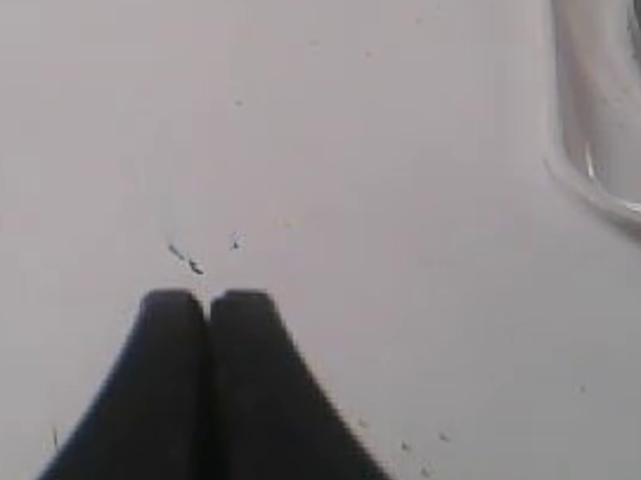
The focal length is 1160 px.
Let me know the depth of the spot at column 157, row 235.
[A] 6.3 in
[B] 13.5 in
[B] 13.5 in

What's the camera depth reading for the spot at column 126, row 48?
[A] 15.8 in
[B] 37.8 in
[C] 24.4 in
[A] 15.8 in

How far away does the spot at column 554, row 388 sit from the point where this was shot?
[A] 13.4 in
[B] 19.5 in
[A] 13.4 in

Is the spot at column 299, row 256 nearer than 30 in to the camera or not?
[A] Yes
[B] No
[A] Yes

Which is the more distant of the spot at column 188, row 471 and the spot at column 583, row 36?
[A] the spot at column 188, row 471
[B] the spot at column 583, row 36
[B] the spot at column 583, row 36

